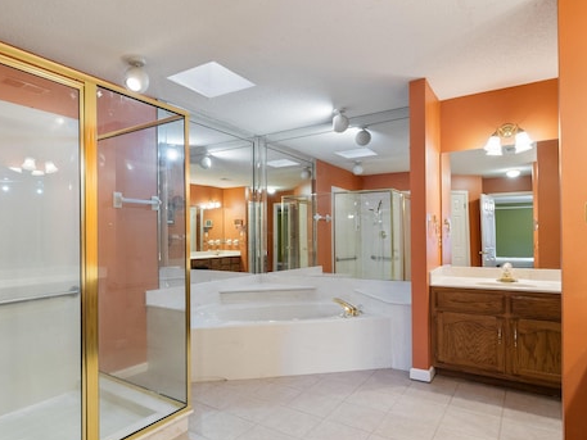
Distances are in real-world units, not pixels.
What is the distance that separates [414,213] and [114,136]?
2583mm

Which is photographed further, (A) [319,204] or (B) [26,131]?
(A) [319,204]

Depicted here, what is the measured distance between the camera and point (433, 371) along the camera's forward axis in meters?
3.33

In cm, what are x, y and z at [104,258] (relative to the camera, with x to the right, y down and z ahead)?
(-141, 29, 255)

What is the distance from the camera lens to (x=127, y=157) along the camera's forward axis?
2.96 metres

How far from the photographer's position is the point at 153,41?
244 centimetres

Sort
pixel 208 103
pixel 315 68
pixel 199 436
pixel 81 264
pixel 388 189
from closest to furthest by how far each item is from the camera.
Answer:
pixel 81 264 < pixel 199 436 < pixel 315 68 < pixel 208 103 < pixel 388 189

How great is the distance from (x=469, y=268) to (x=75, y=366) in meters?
3.49

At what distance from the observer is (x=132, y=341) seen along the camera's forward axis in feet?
9.37

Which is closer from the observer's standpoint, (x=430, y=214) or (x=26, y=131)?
(x=26, y=131)

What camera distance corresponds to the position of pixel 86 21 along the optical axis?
2.17 meters

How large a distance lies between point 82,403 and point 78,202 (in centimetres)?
112

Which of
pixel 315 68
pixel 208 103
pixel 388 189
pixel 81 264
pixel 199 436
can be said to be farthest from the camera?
pixel 388 189

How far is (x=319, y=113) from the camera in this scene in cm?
398

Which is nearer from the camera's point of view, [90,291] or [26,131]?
[90,291]

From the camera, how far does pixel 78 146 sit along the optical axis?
194 centimetres

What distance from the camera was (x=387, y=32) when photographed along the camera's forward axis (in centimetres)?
252

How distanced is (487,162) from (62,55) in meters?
3.70

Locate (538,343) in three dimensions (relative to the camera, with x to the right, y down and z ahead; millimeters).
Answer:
(1822, 936, 2950)

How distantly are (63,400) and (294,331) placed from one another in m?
1.91

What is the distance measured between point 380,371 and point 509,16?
2877mm

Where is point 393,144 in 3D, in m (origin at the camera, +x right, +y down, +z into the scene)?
(1.14, -0.88, 4.50)

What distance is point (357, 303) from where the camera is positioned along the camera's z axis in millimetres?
3923
